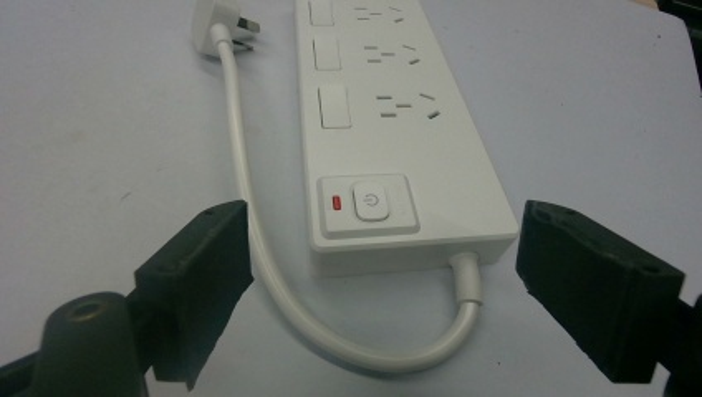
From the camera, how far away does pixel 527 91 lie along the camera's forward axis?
242 mm

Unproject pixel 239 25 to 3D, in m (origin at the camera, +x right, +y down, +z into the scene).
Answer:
(-0.069, -0.107, 0.222)

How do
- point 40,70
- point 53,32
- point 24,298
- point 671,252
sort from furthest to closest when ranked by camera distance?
point 53,32 > point 40,70 > point 671,252 > point 24,298

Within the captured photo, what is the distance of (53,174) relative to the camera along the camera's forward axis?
17.0 centimetres

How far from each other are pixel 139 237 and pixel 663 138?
305 millimetres

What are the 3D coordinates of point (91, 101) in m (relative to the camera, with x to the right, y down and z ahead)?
(-0.145, -0.054, 0.200)

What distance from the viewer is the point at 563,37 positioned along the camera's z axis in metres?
0.288

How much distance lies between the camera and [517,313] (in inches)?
5.96

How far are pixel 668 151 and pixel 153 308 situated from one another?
0.283m

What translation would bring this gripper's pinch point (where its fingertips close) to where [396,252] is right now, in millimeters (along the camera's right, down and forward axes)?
(9, 15, 30)

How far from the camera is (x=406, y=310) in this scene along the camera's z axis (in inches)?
5.83

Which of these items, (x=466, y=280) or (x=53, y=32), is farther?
(x=53, y=32)

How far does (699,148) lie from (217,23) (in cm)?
30.5

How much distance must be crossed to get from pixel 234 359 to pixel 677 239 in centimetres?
21.9

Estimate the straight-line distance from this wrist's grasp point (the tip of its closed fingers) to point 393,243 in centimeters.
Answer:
3.0

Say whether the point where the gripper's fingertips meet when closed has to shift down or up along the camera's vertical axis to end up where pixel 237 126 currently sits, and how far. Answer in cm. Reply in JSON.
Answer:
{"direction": "up", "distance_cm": 3.9}

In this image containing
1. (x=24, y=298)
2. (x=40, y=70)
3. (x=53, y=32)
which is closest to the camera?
(x=24, y=298)

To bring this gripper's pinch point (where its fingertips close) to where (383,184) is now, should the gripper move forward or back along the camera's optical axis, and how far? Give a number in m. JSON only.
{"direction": "forward", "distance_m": 0.039}

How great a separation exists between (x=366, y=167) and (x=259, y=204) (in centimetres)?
5.5

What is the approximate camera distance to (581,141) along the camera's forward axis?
218 mm

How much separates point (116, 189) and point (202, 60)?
4.14 inches

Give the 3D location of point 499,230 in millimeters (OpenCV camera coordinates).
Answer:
(60, 13, 145)

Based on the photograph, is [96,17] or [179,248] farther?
[96,17]

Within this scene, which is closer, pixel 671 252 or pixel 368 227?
pixel 368 227

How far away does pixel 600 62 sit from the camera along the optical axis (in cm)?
27.3

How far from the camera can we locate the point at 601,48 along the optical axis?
0.931ft

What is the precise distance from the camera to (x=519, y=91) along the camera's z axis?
24.1 cm
